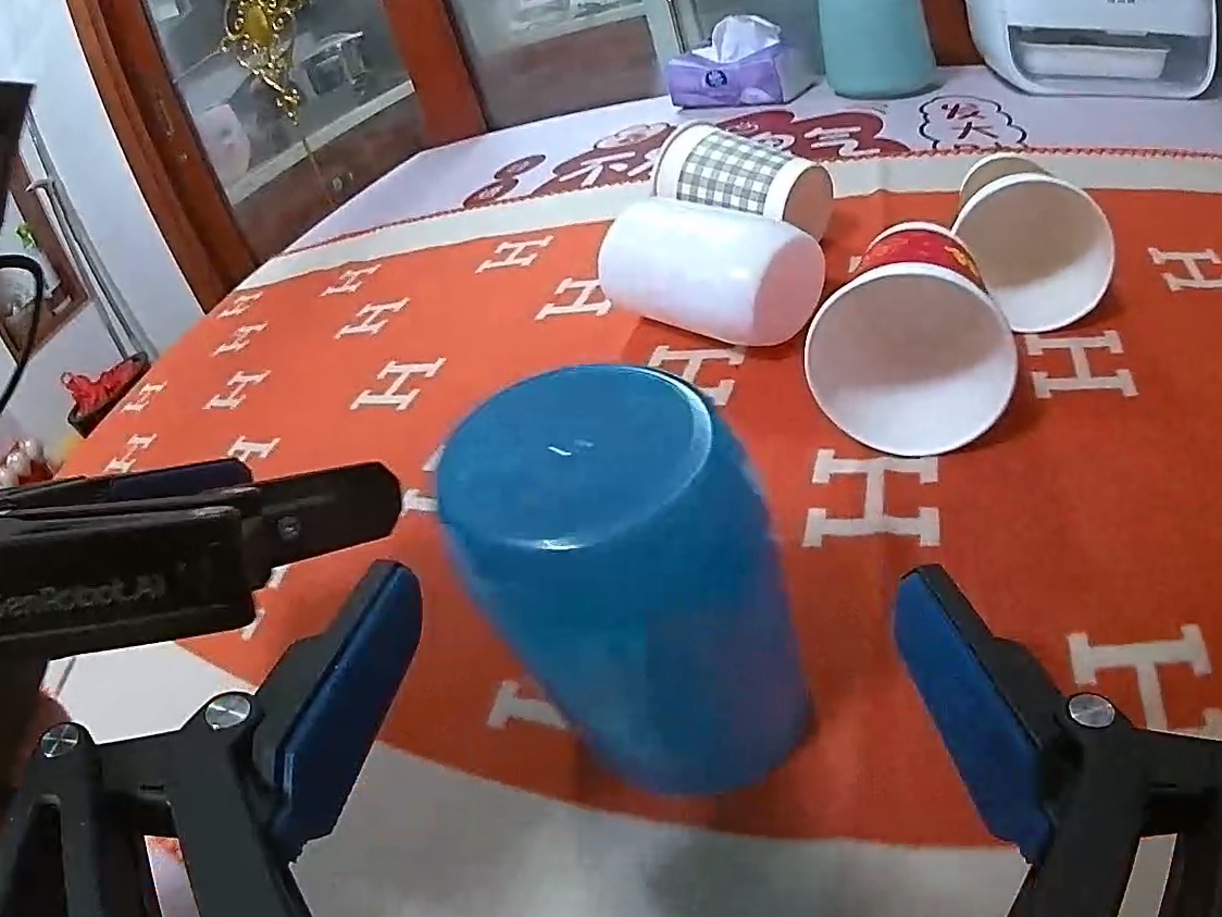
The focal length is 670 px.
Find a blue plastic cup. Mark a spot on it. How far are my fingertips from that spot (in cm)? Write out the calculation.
Where the fingertips would meet: pixel (660, 582), depth ≈ 12.9 cm
Blue plastic cup: pixel (628, 578), depth ≈ 11.1 cm
Ahead = object depth − fingertip depth = 11.1 − 12.9 = -1.8 cm
Right of the fingertips ≈ -0.6 cm
Down from the fingertips ≈ -0.6 cm
Total distance = √(ahead² + right² + down²) = √((-1.8)² + (-0.6)² + (-0.6)²) = 2.0 cm
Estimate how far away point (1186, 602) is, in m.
0.16
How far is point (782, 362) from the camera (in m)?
0.31
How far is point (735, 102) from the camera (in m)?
0.69
